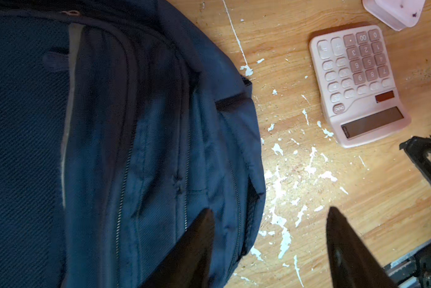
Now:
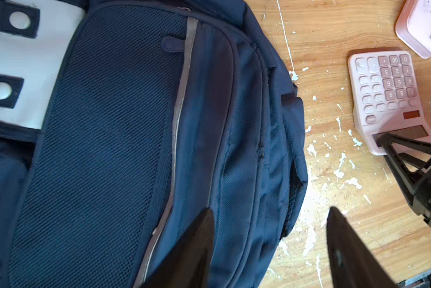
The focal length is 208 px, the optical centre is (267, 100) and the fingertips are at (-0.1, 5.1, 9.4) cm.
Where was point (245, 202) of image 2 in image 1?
[165, 247]
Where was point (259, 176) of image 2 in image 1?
[179, 215]
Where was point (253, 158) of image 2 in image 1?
[170, 194]
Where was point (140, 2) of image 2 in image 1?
[8, 11]
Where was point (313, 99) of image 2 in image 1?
[273, 94]
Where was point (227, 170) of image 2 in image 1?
[142, 210]
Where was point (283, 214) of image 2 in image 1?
[231, 239]
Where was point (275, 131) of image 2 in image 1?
[209, 150]
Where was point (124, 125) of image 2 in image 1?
[7, 172]
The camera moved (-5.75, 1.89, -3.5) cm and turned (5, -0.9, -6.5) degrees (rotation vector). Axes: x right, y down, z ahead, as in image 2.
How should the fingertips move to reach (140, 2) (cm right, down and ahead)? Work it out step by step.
Same point in image 1: (8, 11)
Lens distortion: small
With the camera's turn undone = (8, 11) rotated by (-5, 0.9, 6.5) degrees = (36, 7)
Shift in x = 36 - 140 = -104 px
Pixels from centre = 36 - 267 = -231 px
Depth = (focal length * move right - pixels from centre * move ahead) / shift = (208 * (-5.75) - (-231) * (-3.5)) / (-104) = (-1196 - 808.5) / (-104) = -2004.5 / (-104) = 19.3 cm
Right of the camera ≈ -11.9 cm
Down from the camera ≈ -8.5 cm
Offset = (right, down, depth) - fingertips = (-11.9, -8.5, 19.3) - (-0.1, 5.1, 9.4) = (-11.8, -13.6, 9.9) cm
Would the fingertips close on that exact spot? no
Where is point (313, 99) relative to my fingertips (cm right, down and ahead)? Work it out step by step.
Same point in image 1: (273, 94)
Lens distortion: small
With the camera's turn undone = (273, 94) rotated by (-5, 0.9, 6.5) degrees = (276, 113)
Shift in x = 276 - 313 = -37 px
Pixels from centre = 276 - 267 = 9 px
Depth = (focal length * move right - pixels from centre * move ahead) / shift = (208 * (-5.75) - 9 * (-3.5)) / (-37) = (-1196 - (-31.5)) / (-37) = -1164.5 / (-37) = 31.5 cm
Right of the camera = (x - centre x) * depth / focal length = (313 - 267) * 31.5 / 208 = 7.0 cm
Down from the camera = (y - centre y) * depth / focal length = (99 - 100) * 31.5 / 208 = -0.2 cm
Offset = (right, down, depth) - fingertips = (7.0, -0.2, 31.5) - (-0.1, 5.1, 9.4) = (7.1, -5.3, 22.1) cm
Would the fingertips close on that exact spot? no
